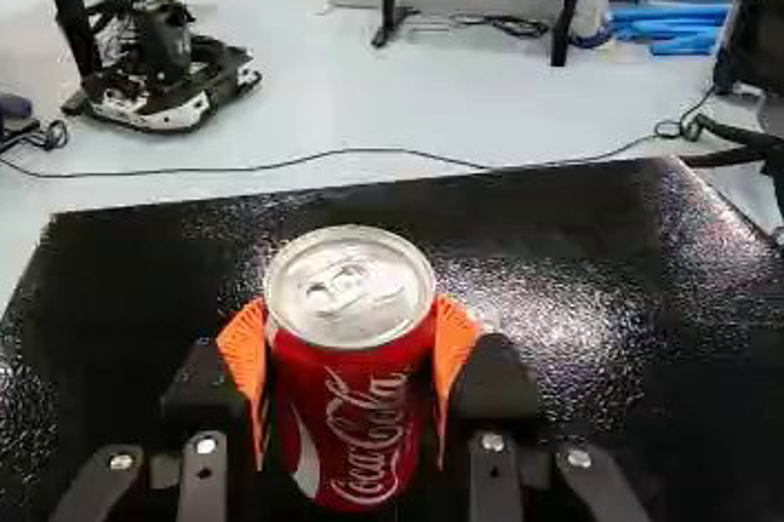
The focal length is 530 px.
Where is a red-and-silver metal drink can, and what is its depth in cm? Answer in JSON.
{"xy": [352, 292], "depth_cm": 16.9}
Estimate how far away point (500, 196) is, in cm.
37.4
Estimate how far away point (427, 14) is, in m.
3.018
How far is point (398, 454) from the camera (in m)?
0.193
